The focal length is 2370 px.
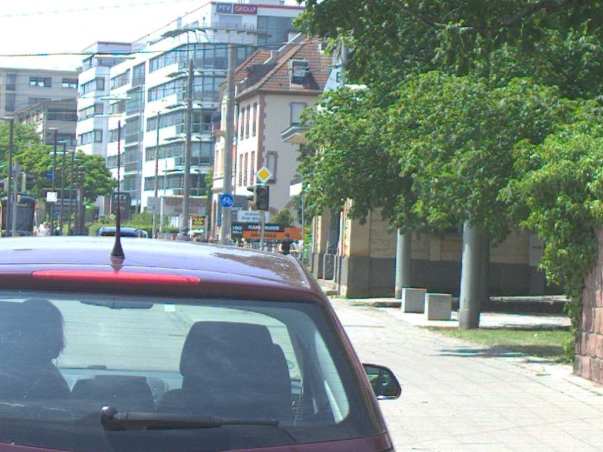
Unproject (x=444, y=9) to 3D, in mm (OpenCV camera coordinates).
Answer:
(1771, -2681, 29762)

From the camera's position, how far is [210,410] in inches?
233

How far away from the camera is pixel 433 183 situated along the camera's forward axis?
140 feet

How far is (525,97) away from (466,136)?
254cm

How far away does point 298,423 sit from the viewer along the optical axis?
18.6 ft

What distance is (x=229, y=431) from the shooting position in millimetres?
5657

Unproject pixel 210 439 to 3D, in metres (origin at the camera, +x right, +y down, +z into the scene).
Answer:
(-0.21, 0.50, 5.56)

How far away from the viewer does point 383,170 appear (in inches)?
2109

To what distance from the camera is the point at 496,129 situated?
135ft

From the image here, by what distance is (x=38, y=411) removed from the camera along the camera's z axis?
5933 millimetres

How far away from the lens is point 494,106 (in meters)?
39.8

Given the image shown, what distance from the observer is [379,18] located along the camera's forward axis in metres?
29.8

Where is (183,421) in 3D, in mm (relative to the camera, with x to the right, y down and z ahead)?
(-342, 562, 6839)
